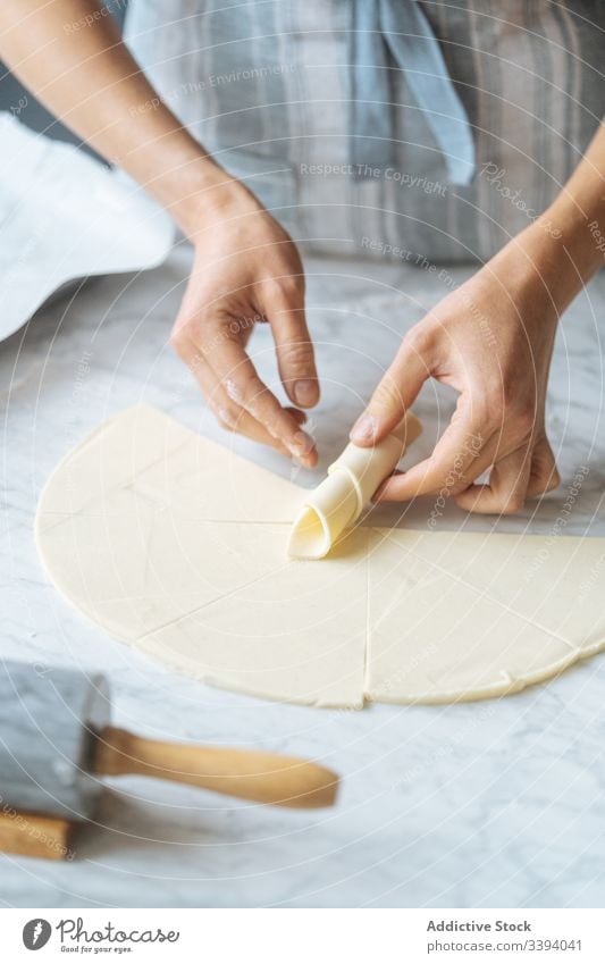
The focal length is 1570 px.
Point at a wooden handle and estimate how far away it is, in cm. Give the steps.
Location: (219, 770)
Endpoints: (97, 749), (335, 790)
Size in pixels = √((335 − 97)² + (790 − 749)²) = 242 px
Actual size ≈ 11.0 cm
Depth = focal length × actual size ÷ size in pixels = 1570 × 11.0 ÷ 242 = 71.4 cm
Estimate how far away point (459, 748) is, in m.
0.733
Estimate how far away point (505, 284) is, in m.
0.834
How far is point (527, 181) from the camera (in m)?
0.989
